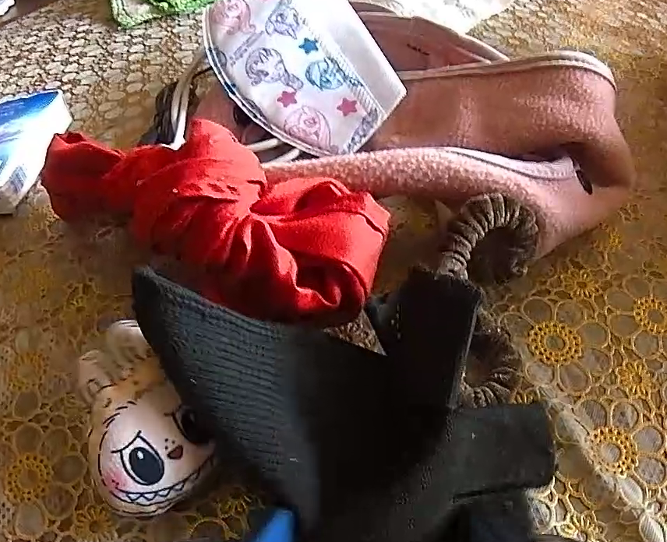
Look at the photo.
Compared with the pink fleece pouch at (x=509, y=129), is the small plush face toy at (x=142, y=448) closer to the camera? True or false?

true

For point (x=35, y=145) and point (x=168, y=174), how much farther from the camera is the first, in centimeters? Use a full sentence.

From the viewpoint, point (x=35, y=145) is farther than point (x=168, y=174) by approximately 10 centimetres.

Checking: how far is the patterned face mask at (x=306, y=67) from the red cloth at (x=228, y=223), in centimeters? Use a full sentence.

The distance separating the patterned face mask at (x=306, y=67) and the red cloth at (x=228, y=223) is roughly 13 centimetres.

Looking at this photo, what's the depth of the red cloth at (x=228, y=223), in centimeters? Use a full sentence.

The red cloth at (x=228, y=223) sits 17 centimetres from the camera.

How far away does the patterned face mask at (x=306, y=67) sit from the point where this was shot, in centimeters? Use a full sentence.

Looking through the camera, the patterned face mask at (x=306, y=67) is about 26 centimetres away.

